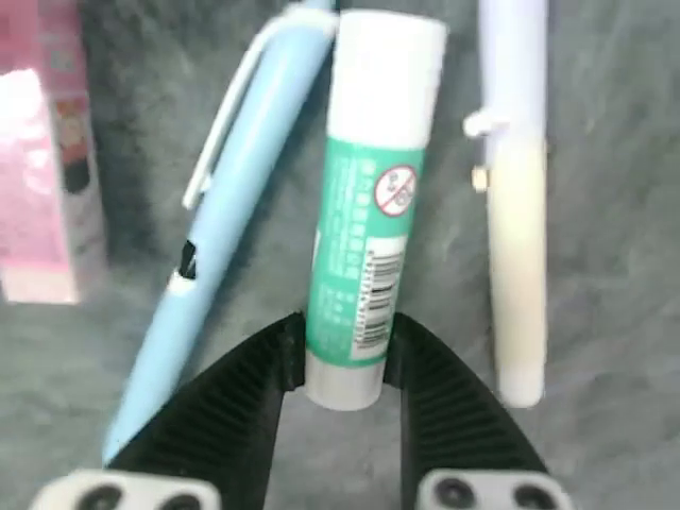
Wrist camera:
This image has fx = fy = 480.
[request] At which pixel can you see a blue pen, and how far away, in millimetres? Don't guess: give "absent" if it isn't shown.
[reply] <234, 181>, 101 mm
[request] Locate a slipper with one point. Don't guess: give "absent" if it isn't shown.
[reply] absent
